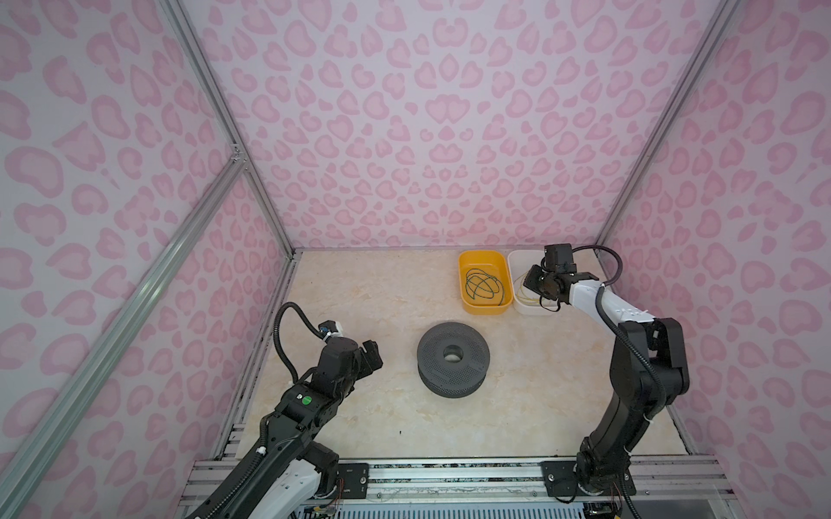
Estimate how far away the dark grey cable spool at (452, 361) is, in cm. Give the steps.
Endpoints: (415, 361), (490, 361)
Real size ≈ 20.1 cm
Apparent size = 490 − 415 = 75 px
Focal length ≈ 320 px
Depth = focal length × real size / apparent size = 320 × 20.1 / 75 = 85.8 cm
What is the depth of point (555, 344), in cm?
97.3
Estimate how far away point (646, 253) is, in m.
1.016
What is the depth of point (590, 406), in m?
0.857
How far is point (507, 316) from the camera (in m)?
1.041
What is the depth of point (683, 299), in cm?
87.7
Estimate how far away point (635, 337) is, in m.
0.501
